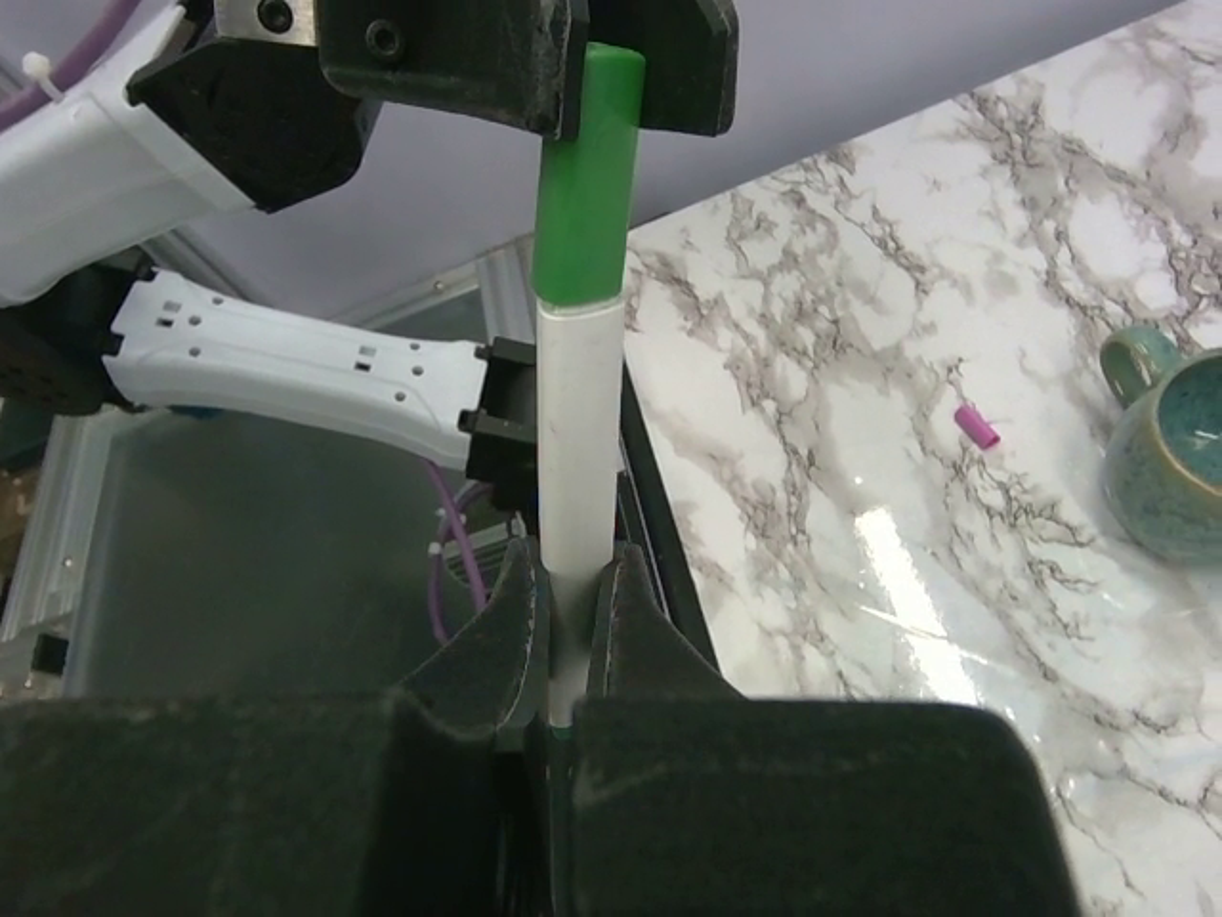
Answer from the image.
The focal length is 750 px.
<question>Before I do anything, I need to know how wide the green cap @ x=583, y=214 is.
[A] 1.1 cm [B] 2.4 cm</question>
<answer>A</answer>
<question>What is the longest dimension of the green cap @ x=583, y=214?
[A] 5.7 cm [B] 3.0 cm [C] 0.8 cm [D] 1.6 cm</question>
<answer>B</answer>
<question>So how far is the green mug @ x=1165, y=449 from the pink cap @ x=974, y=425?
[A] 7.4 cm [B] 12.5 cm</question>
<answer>B</answer>
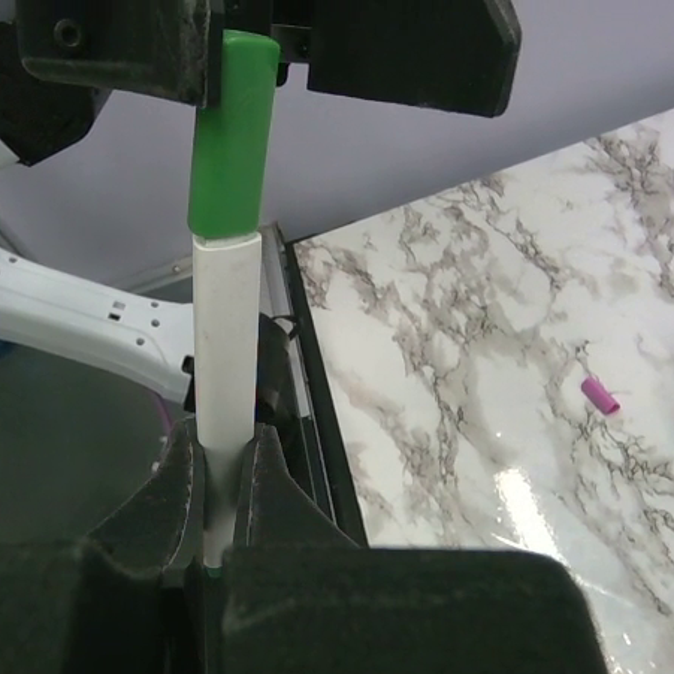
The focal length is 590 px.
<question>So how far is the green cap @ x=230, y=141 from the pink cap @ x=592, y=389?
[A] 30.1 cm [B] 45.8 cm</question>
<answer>B</answer>
